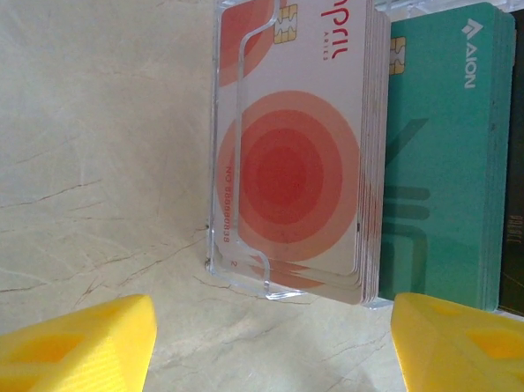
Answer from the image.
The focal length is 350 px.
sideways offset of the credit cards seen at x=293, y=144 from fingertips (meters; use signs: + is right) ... 0.006
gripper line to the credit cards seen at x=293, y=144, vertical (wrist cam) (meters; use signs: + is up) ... 0.036
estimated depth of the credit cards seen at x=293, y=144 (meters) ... 0.106
